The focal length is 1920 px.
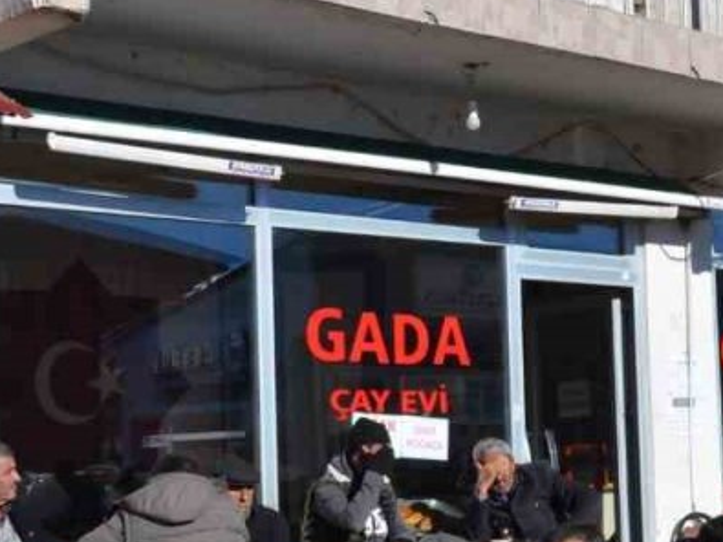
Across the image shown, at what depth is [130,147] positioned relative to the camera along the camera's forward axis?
30.9 feet

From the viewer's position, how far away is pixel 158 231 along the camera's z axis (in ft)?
32.5

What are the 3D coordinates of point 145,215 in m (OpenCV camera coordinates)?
(-1.06, -0.27, 9.84)

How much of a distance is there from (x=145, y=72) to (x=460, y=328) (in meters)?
2.51

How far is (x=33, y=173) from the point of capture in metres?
9.44

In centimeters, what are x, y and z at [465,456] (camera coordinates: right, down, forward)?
(60, 107, 1110)

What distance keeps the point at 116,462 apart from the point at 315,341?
1.41 metres

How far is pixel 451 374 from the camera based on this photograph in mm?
11168

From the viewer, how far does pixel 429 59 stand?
34.1 ft

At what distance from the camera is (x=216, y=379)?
397 inches

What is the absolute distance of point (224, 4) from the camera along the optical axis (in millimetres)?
9240

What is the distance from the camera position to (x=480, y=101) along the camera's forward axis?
11358mm

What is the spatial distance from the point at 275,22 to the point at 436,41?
0.88 meters

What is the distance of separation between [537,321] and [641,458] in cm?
122

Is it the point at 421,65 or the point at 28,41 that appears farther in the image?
the point at 421,65

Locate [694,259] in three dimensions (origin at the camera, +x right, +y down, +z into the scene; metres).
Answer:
(2.18, -0.09, 12.52)

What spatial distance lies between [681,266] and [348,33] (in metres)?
3.59

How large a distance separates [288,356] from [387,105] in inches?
62.2

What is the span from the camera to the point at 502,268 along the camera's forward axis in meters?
11.5

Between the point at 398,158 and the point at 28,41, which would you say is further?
the point at 398,158
